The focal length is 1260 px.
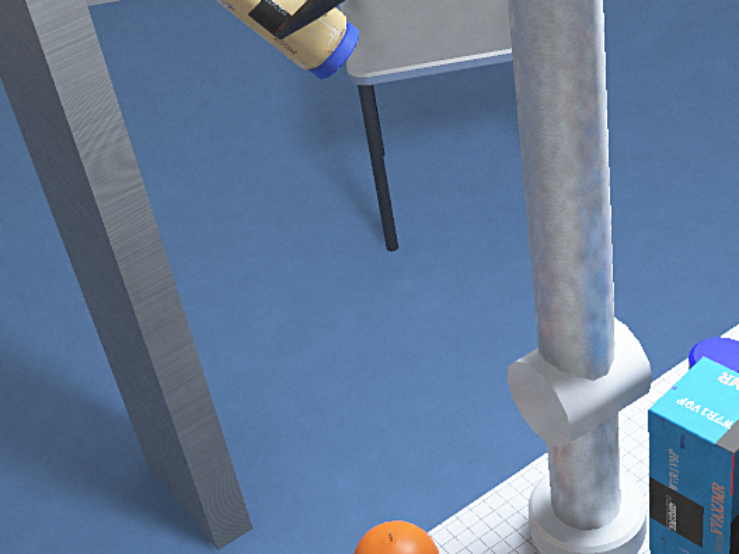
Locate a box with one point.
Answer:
(708, 481)

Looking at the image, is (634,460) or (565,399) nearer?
(565,399)

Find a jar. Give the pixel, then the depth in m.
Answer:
[275, 3], 1.115 m

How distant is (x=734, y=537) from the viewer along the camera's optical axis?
958mm

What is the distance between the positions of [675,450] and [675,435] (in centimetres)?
1.7

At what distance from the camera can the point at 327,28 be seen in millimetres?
1137

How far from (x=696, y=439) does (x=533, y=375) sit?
13.0cm

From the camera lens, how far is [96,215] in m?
1.788

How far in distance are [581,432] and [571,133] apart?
0.862 ft

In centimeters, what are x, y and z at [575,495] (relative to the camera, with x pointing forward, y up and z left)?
(105.0, -18.1, -17.1)

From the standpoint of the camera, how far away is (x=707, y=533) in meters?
0.971

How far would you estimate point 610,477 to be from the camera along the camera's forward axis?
104.4 centimetres

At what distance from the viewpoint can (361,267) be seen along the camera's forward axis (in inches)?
110.26

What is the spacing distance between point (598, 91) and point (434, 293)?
1.886 metres

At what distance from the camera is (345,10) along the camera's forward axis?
9.056 feet

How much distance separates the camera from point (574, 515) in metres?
1.068

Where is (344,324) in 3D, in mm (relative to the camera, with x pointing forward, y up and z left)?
(2659, -101, 53)
